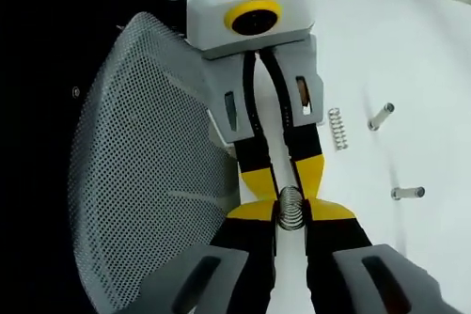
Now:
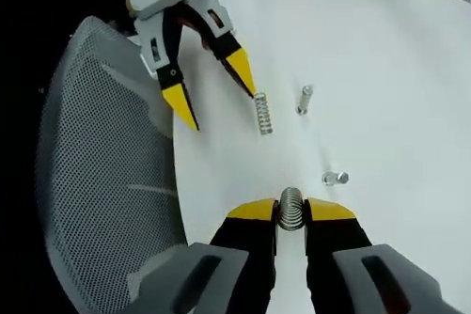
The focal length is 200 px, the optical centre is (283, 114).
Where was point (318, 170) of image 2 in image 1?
[388, 185]
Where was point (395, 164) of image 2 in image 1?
[450, 177]
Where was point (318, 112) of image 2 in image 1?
[390, 129]
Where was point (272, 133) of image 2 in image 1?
[347, 148]
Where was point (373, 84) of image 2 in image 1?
[432, 101]
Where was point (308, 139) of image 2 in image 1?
[380, 155]
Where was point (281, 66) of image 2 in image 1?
[351, 81]
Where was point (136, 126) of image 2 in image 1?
[199, 137]
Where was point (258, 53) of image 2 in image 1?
[326, 67]
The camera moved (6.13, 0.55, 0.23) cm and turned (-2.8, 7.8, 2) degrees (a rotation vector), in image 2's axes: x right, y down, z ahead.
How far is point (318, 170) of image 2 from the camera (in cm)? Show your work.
In image 1: (388, 185)
Lens distortion: too large to triangulate
Depth by eye ≈ 23.2 cm
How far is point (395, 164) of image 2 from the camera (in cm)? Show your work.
In image 1: (450, 177)
Lens distortion: too large to triangulate
Depth by eye ≈ 23.6 cm
